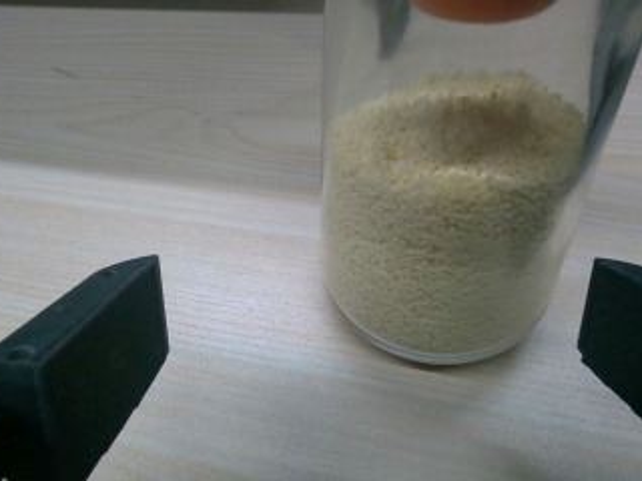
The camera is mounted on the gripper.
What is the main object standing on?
It is standing on a light surface with a wood-grain pattern.
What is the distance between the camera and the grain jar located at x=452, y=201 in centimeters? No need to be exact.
6 cm
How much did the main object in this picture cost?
Can't tell from the photo
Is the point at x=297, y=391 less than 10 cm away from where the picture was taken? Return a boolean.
true
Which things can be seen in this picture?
Clear jar, pale grains, light wood-grain surface, dark gripper jaws
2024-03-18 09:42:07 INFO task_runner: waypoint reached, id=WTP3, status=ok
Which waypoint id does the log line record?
The log line records waypoint id WTP3.
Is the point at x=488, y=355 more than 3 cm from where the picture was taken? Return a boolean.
true
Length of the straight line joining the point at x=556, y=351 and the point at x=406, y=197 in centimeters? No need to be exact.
5 cm
